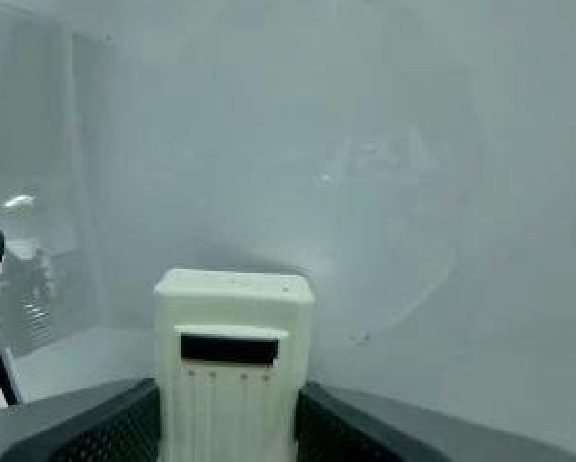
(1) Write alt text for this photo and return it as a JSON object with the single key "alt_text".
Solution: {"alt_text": "A pale plastic object with a dark slot between two black textured gripper fingers, in front of a glossy light grey surface."}
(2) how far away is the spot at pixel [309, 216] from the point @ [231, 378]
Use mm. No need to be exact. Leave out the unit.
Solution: 68
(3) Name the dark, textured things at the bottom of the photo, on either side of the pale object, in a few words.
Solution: The gripper's fingers
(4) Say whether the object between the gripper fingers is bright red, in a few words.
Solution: No, it's off-white.
